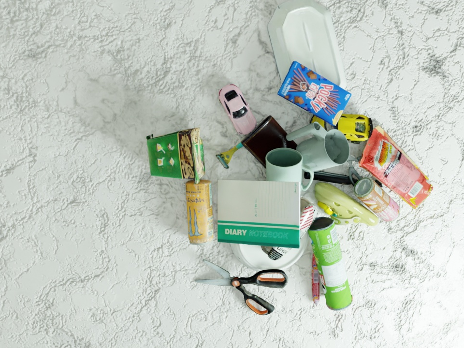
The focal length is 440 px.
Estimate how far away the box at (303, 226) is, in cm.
104.8
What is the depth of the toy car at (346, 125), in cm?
108.0
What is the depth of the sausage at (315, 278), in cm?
114.3
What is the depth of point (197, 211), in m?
0.997
